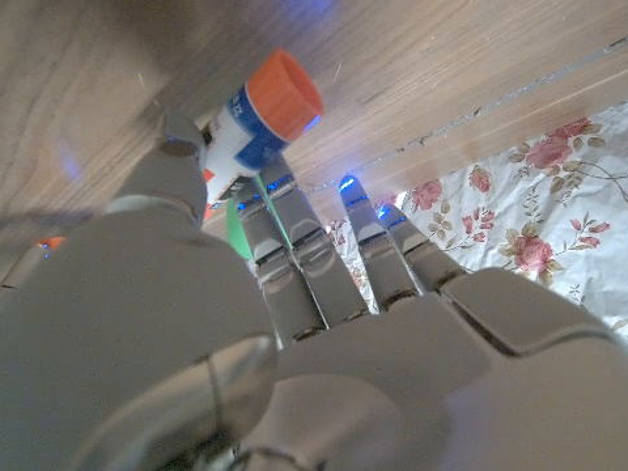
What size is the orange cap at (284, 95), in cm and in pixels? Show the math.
True span: about 2.5 cm
Endpoints: (261, 118), (307, 73)
Span in pixels = sqrt((307 - 261)^2 + (118 - 73)^2) = 64 px
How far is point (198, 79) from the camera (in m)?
0.141
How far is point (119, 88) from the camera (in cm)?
13.2
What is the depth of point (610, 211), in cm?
42.8
